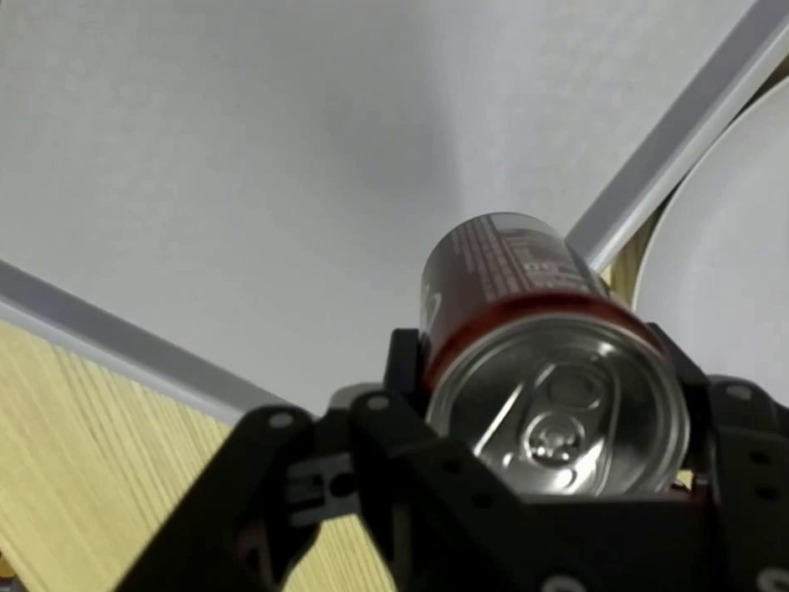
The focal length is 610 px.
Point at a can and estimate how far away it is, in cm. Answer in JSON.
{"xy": [550, 382], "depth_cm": 13.7}
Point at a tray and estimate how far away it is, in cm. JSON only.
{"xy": [181, 174], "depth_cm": 28.6}
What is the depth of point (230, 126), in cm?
27.7
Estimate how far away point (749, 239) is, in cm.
30.9
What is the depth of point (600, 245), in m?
0.293
